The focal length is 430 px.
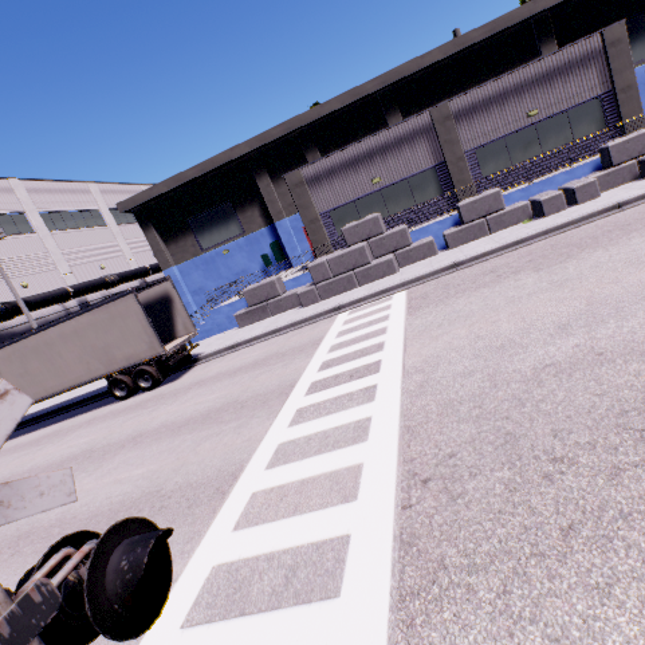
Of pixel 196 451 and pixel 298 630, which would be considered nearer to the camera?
pixel 298 630

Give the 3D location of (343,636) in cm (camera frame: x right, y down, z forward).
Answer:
(20, 274, 368)

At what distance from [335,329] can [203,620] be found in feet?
36.3

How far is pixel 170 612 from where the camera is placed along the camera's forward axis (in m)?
4.94

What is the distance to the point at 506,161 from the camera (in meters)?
21.0

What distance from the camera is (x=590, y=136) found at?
18.5 meters

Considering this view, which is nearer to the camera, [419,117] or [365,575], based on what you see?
[365,575]

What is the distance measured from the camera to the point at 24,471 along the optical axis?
1397 cm

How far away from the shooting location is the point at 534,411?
220 inches

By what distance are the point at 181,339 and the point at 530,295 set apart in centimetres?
1426

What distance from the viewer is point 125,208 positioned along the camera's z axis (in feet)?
110

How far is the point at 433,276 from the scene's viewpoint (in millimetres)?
16512

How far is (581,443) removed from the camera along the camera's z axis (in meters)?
4.63

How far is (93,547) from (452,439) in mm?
4996

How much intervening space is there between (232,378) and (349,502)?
9.53m

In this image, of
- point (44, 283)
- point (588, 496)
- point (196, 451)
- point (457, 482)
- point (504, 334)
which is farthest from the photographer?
point (44, 283)

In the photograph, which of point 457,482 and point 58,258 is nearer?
point 457,482

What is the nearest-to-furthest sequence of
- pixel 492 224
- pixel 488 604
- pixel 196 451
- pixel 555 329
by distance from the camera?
1. pixel 488 604
2. pixel 555 329
3. pixel 196 451
4. pixel 492 224

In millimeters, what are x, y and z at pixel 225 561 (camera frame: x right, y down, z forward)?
(-1184, 2980, 5393)

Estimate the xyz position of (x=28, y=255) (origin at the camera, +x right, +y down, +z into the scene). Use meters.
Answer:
(-20.86, -4.77, 32.45)

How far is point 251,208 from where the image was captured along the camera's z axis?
32556 millimetres

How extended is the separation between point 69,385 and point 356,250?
534 inches

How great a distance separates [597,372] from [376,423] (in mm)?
3436
